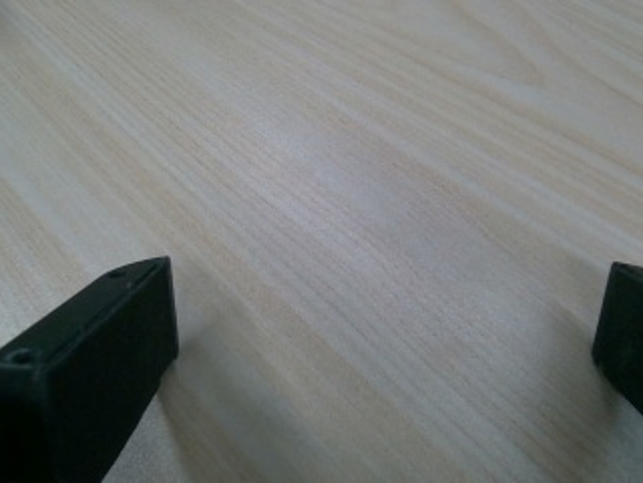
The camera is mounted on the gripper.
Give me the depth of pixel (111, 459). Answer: 0.065 meters
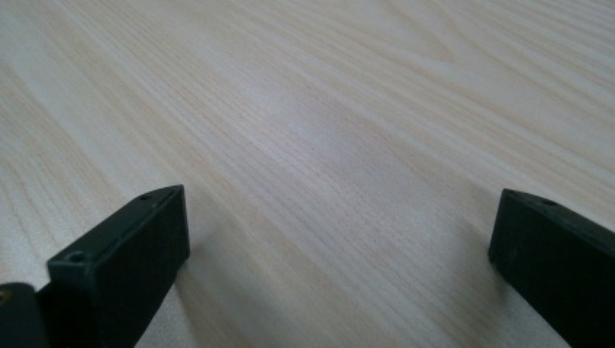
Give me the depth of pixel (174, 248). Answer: 0.076 meters
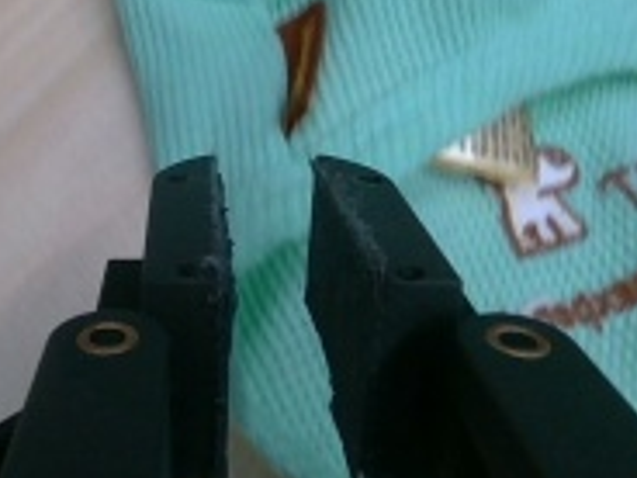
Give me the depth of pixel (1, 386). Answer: 0.134 meters
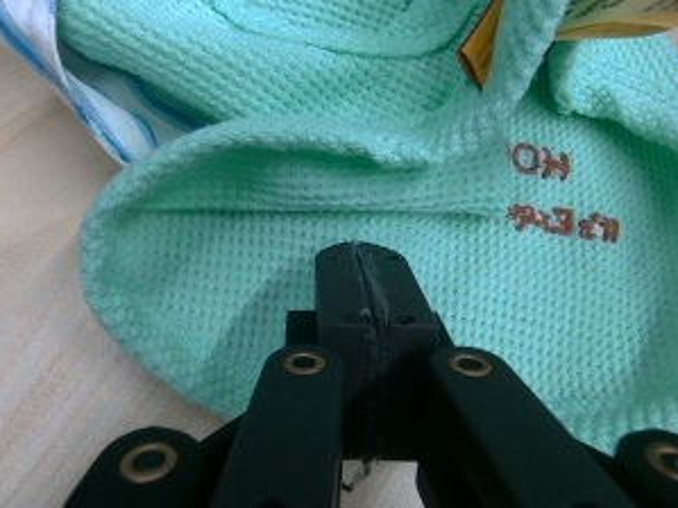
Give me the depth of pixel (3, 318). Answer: 0.103 meters
